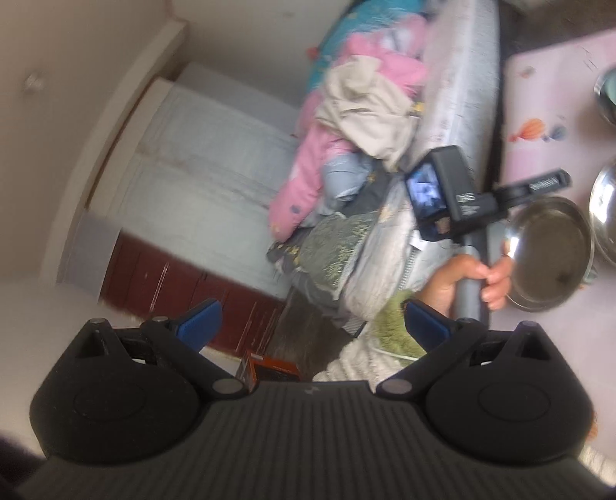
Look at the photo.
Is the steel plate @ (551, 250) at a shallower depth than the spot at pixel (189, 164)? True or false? True
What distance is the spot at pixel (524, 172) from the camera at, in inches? 19.6 inches
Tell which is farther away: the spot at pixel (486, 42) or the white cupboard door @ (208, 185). The white cupboard door @ (208, 185)
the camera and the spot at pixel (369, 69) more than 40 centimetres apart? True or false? True
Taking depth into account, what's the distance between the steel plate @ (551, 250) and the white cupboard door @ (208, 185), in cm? 306.2 centimetres
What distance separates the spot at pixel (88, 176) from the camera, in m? 2.239 metres
